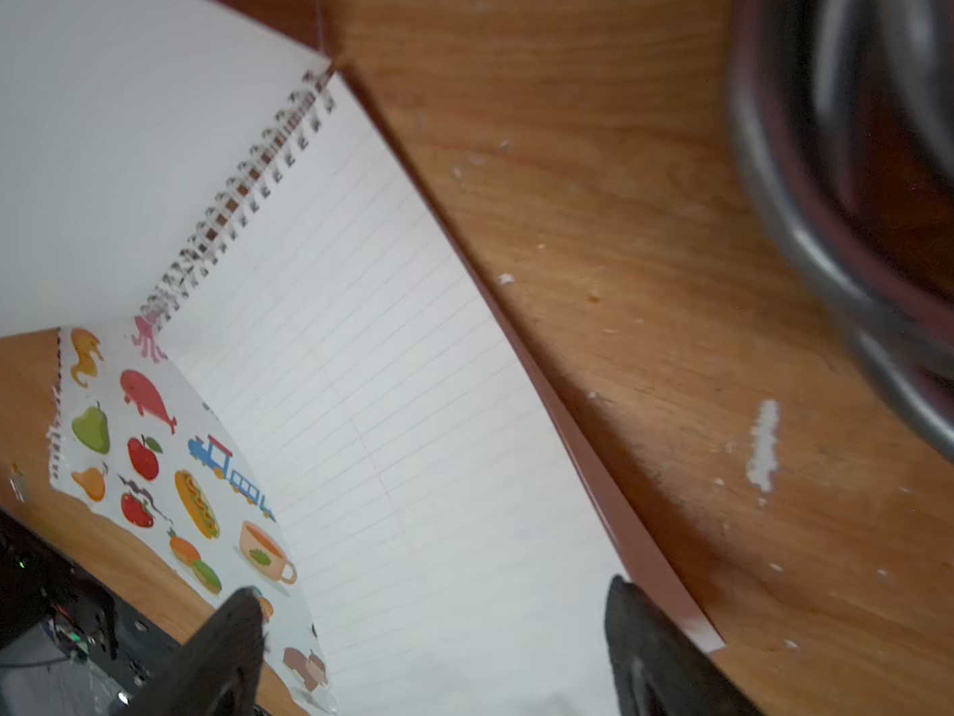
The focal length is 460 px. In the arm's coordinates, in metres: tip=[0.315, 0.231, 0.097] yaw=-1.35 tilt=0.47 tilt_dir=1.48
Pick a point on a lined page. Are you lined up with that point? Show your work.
Lined page: pixel (396, 413)
Going straight down, the gripper lands at: (537, 435)
Offset right in the picture ≈ -0.057 m
Offset up in the picture ≈ -0.003 m
Picture right, in the arm's axes = (cos(yaw), sin(yaw)) = (cos(-1.35), sin(-1.35)) = (0.219, -0.976)
Picture up, in the arm's axes = (-sin(yaw), cos(yaw)) = (0.976, 0.219)
Move = offset right × picture right + offset up × picture up = -0.057 × (0.219, -0.976) + (-0.003) × (0.976, 0.219) = (-0.015, 0.055) m
New position = tip + move = (0.315, 0.231) + (-0.015, 0.055) = (0.300, 0.286) m
Length of the move = √((-0.015)² + 0.055²) = 0.057 m
Lined up (within 0.02 m)? 0.057 ≥ 0.02, so no
